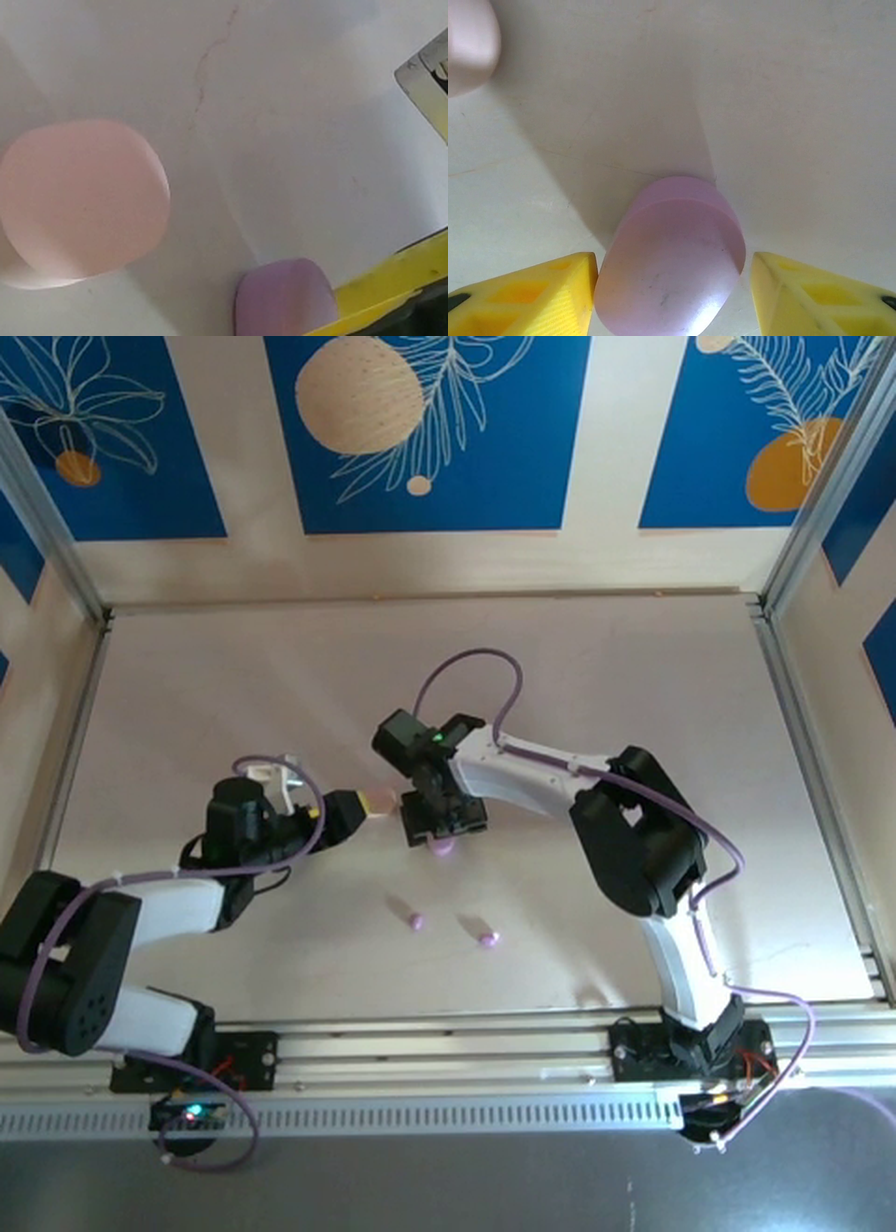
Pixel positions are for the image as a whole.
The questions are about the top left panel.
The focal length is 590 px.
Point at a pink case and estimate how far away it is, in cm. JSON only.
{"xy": [74, 204], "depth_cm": 14.5}
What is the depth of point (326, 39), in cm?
35.6
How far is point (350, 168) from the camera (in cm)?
33.0
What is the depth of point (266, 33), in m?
0.303
